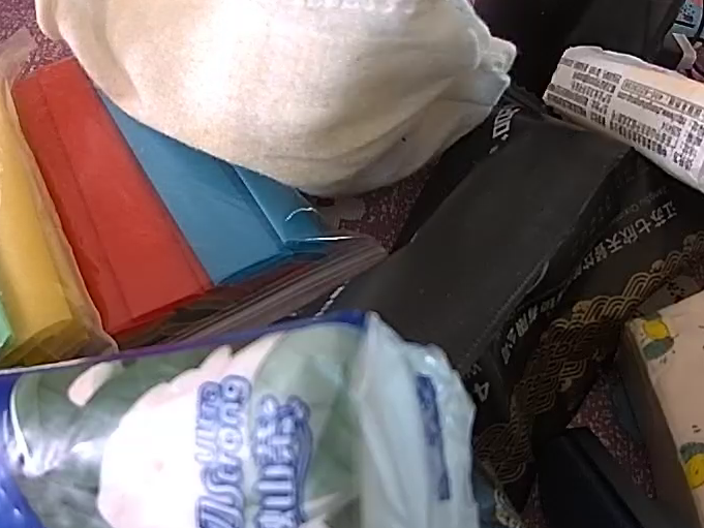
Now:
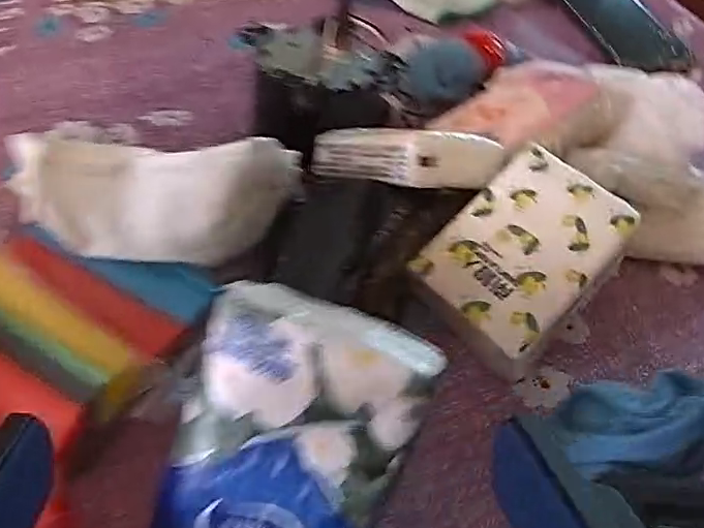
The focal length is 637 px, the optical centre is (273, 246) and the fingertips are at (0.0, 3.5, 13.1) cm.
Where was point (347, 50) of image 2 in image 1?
out of view
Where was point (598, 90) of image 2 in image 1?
out of view
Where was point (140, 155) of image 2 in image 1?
out of view
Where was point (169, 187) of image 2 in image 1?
[257, 34]
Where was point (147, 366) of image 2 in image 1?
[91, 341]
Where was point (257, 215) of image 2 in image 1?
[411, 133]
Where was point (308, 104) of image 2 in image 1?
out of view
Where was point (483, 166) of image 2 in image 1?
out of view
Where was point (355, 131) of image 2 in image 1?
[629, 60]
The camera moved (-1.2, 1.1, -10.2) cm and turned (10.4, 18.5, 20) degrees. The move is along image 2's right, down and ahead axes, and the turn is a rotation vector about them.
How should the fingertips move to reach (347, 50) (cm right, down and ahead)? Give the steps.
Match in image 1: out of view, so can't triangulate
Estimated depth ≈ 27.2 cm
Right of the camera ≈ 3.3 cm
Down from the camera ≈ -8.7 cm
Offset = (right, down, depth) - fingertips = (3.3, -8.7, 27.2) - (0.0, 3.5, 13.1) = (3.3, -12.2, 14.1) cm
Between the fingers? no
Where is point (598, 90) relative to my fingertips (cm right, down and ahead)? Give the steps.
Match in image 1: out of view, so can't triangulate
Estimated depth ≈ 25.5 cm
Right of the camera ≈ 14.7 cm
Down from the camera ≈ -7.1 cm
Offset = (right, down, depth) - fingertips = (14.7, -7.1, 25.5) - (0.0, 3.5, 13.1) = (14.7, -10.6, 12.4) cm
Between the fingers? no
